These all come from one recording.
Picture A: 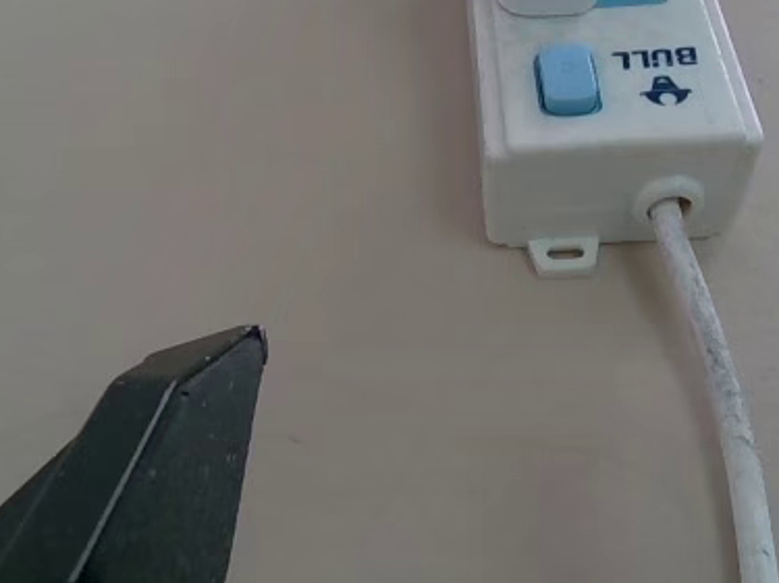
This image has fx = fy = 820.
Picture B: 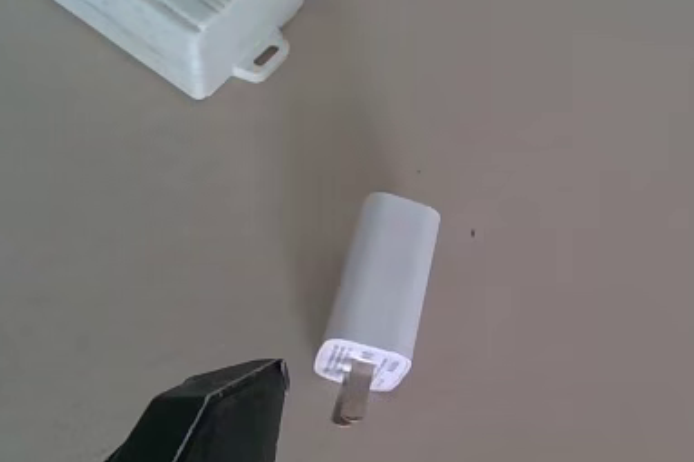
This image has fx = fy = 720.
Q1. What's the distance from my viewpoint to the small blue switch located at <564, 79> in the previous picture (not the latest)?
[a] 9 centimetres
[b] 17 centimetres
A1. b

